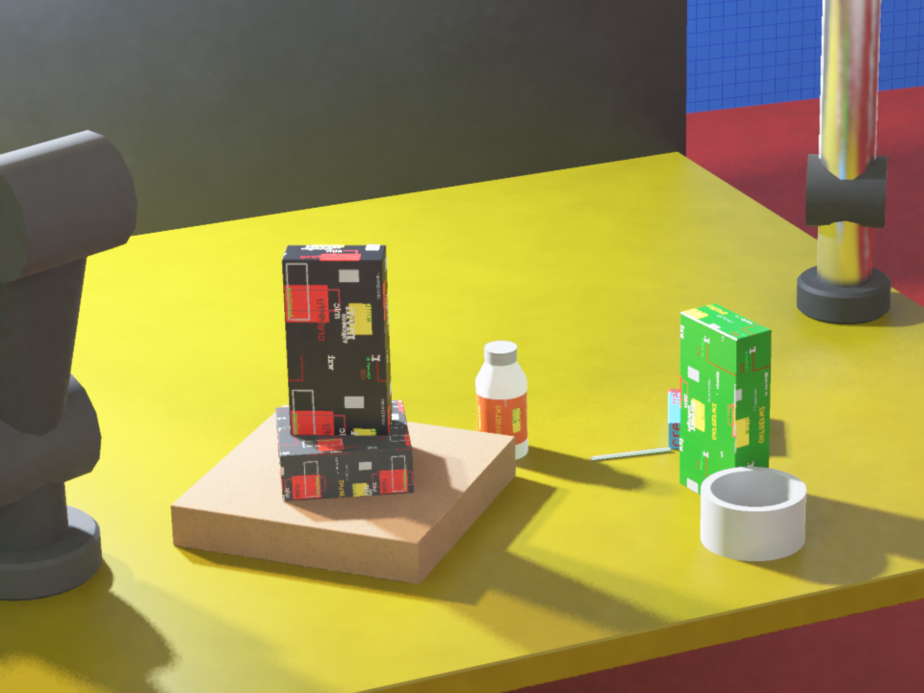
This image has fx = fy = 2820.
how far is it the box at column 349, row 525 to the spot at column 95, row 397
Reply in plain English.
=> A straight line from the box at column 349, row 525 to the spot at column 95, row 397 would be 0.48 metres long.
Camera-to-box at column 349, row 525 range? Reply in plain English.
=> The distance from the camera to the box at column 349, row 525 is 2.44 metres.
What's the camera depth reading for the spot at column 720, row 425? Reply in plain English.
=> The estimated depth of the spot at column 720, row 425 from the camera is 2.52 metres.
